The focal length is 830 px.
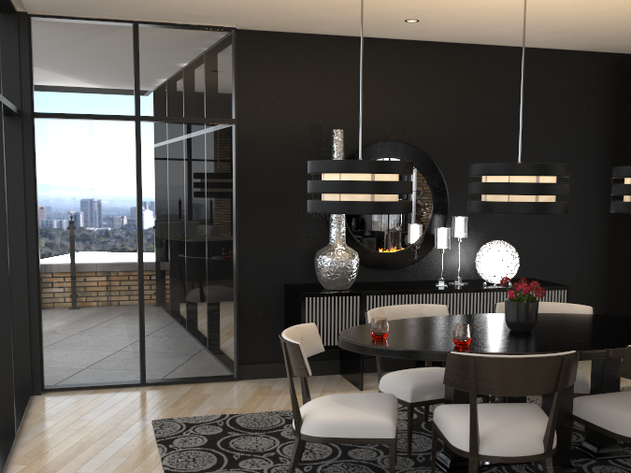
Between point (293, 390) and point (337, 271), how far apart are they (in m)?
2.20

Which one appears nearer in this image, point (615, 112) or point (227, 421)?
point (227, 421)

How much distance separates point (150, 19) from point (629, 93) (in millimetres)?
4163

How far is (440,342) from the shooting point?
13.6ft

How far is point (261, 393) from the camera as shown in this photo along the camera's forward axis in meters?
6.16

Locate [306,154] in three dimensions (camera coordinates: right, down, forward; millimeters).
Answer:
(-73, -646, 6620)

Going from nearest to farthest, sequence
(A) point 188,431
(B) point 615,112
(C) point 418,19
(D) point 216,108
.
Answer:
(A) point 188,431, (C) point 418,19, (D) point 216,108, (B) point 615,112

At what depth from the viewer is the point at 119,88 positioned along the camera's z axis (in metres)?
6.22

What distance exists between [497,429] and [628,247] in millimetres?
4201

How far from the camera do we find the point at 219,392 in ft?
20.3

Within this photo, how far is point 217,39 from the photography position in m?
6.39

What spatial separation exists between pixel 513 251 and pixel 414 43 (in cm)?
187

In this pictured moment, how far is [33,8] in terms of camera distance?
229 inches

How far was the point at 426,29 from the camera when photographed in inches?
250

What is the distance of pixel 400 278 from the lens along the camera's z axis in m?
6.89

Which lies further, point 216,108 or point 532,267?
point 532,267

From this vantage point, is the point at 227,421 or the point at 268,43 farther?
the point at 268,43

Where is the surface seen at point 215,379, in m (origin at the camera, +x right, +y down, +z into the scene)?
(-0.79, 1.13, 6.48)

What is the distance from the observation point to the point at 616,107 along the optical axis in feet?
24.0

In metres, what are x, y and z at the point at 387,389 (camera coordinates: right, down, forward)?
(0.43, 0.91, 4.84)

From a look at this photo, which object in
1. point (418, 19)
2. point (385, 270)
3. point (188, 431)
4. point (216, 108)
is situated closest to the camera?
point (188, 431)

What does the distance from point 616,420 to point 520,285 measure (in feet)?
2.79

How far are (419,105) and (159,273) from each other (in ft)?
8.22
